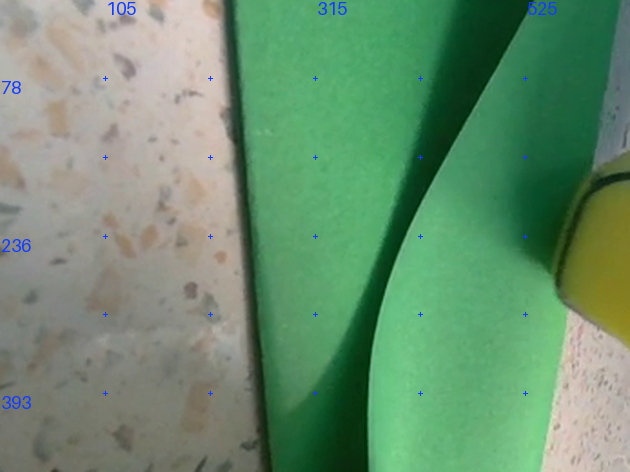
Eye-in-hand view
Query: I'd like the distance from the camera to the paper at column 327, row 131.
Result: 7.6 centimetres.
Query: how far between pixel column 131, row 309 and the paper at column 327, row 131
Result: 2.8 centimetres.
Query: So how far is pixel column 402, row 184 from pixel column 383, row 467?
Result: 3.8 centimetres.
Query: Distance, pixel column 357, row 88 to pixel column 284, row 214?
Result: 1.7 centimetres.
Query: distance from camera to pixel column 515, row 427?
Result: 11.6 centimetres.
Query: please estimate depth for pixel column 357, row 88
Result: 7.9 centimetres.
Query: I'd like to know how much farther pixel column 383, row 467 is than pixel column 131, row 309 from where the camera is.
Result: 3.1 centimetres.
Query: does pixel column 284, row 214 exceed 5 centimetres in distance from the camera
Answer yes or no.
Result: Yes.
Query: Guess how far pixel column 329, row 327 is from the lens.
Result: 8.2 centimetres.
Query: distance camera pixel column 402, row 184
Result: 8.7 centimetres.
